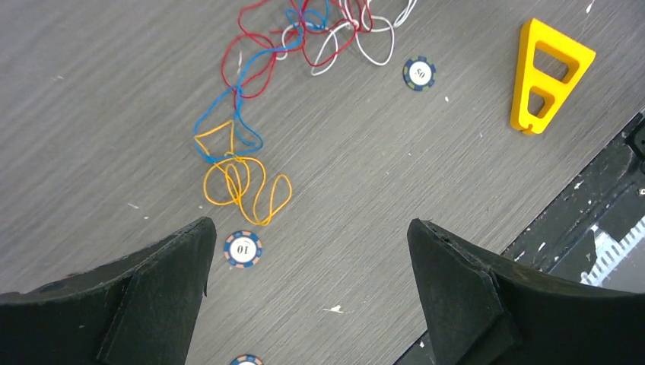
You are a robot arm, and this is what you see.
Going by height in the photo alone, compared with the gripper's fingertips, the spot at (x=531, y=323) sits lower.
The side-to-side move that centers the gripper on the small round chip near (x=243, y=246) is 8.2 cm to the left.
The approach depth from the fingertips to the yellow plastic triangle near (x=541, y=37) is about 30.2 cm.
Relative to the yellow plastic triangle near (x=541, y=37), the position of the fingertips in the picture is lower.
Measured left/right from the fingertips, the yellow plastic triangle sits 26.7 cm to the right.
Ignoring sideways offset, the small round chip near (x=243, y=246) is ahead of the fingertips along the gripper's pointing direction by 9.4 cm.
